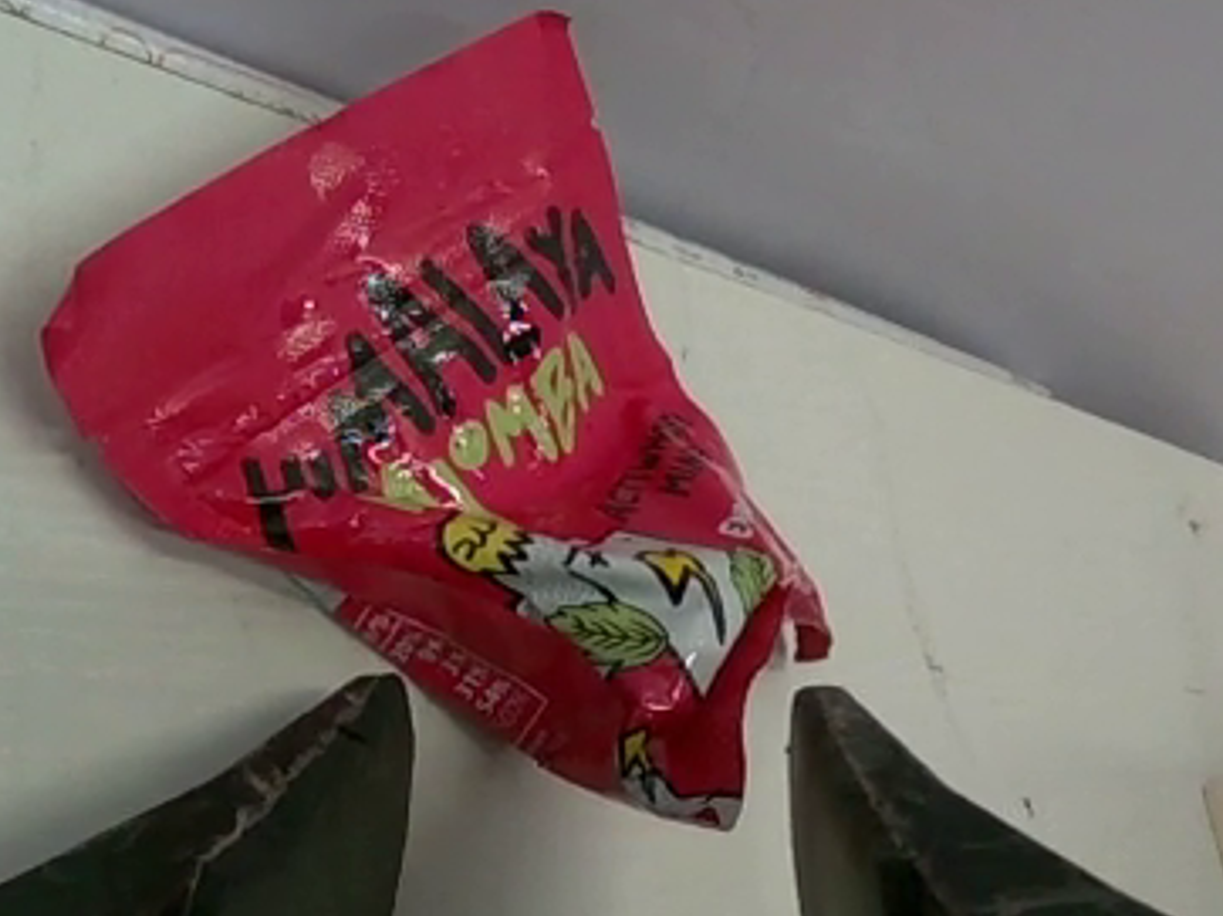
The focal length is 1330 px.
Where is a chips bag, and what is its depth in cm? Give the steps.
Position in the image: (369, 366)
Endpoints: (280, 144), (602, 788)
Apparent size = √((602 - 280)² + (788 - 144)²) = 720 px
Real size ≈ 8.1 cm
Depth = focal length × real size / apparent size = 1330 × 8.1 / 720 = 15.0 cm
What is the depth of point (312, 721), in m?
0.127
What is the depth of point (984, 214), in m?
0.252
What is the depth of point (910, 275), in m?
0.268
